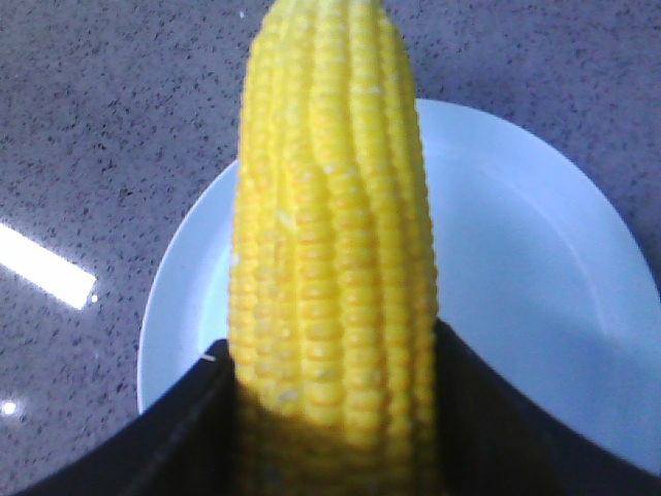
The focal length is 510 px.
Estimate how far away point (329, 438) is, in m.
0.086
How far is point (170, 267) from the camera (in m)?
0.214
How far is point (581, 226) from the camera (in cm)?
17.6
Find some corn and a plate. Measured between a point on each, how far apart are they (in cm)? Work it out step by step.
Corn: at (331, 238), depth ~ 9.2 cm
Plate: at (537, 280), depth ~ 18.3 cm
Difference in the image plane ~ 7.6 cm
Depth difference = 18.3 - 9.2 = 9.1 cm
Total distance = sqrt(difference in the image plane**2 + depth difference**2) = sqrt(7.6**2 + 9.1**2) = 11.9 cm
